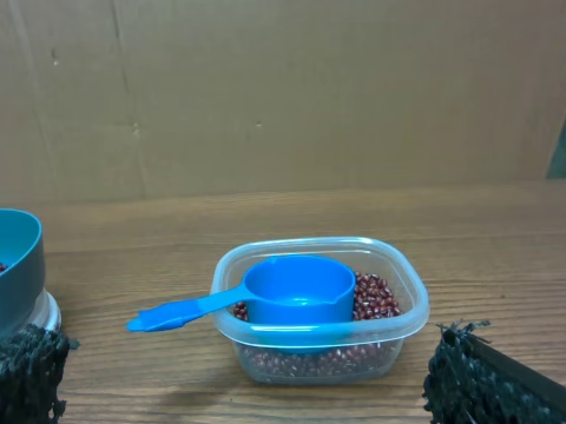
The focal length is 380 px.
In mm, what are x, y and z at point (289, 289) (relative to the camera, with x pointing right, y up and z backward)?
(5, -68, -341)

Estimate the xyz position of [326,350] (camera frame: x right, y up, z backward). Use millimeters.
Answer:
(29, -96, -269)

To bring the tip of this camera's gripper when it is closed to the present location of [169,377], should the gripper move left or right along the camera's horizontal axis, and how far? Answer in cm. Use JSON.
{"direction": "left", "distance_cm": 8.4}

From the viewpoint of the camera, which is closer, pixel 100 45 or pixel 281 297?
pixel 281 297

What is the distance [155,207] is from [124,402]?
35.3 cm

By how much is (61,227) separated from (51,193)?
0.110 m

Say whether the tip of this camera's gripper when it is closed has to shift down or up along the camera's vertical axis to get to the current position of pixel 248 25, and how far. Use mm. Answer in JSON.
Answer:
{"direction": "up", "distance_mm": 292}

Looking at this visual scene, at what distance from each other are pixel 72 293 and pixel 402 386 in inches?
13.28

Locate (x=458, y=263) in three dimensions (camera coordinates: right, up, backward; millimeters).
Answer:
(194, -57, -443)

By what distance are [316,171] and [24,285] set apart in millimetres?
441

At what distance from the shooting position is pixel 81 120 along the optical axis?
55.9 centimetres

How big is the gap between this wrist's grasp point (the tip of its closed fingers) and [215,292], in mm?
197

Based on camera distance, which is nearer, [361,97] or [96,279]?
[96,279]

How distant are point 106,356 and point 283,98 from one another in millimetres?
414

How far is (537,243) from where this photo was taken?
0.480 m

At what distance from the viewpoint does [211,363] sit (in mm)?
315

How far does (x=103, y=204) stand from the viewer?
1.996 ft

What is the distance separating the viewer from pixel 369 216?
0.551 m

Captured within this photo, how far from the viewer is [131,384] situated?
0.295 metres

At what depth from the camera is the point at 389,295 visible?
324mm

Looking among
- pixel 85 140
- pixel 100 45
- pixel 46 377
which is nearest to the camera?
pixel 46 377

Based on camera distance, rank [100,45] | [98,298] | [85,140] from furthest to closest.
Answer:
[85,140]
[100,45]
[98,298]

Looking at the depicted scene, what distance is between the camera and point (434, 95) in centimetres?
58.2

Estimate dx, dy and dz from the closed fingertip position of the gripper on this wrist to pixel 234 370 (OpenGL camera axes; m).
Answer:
(-0.032, -0.095, -0.215)

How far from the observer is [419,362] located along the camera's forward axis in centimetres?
31.8

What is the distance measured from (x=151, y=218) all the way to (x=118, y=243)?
0.074 m

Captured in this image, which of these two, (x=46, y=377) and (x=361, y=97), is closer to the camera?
(x=46, y=377)
